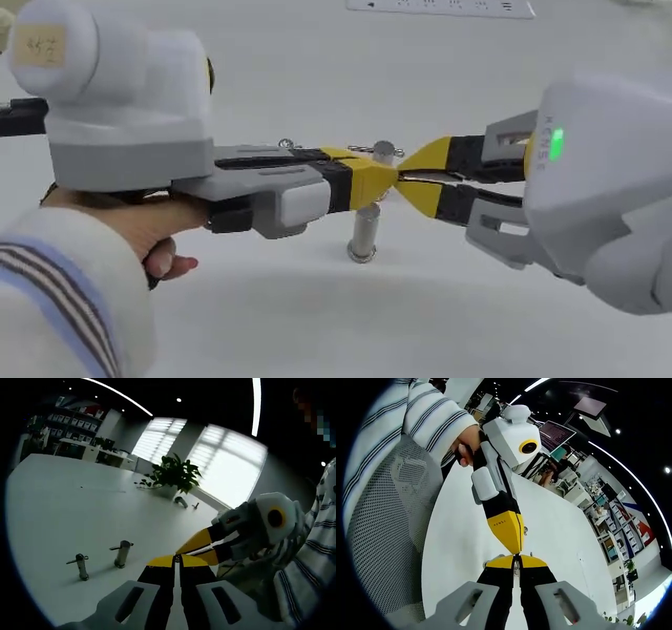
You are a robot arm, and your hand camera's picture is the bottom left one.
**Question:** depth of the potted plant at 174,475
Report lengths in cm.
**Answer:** 86.3 cm

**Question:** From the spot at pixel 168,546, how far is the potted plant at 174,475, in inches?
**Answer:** 25.3 in

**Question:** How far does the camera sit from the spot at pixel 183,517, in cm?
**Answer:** 66.4 cm

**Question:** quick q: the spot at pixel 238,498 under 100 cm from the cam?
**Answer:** no

